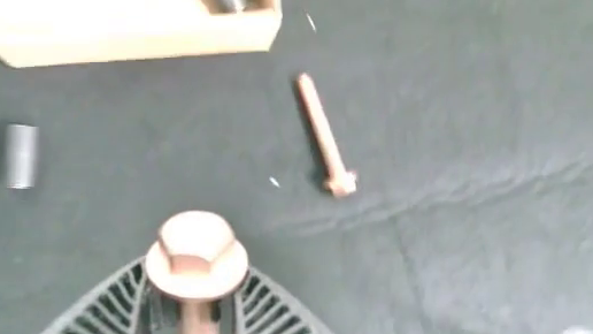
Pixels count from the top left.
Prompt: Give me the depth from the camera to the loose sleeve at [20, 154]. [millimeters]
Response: 281

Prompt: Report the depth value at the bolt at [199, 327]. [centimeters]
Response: 11.6

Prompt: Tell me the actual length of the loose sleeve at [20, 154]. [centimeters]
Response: 3.4

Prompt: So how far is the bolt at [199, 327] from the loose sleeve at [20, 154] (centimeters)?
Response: 20.2

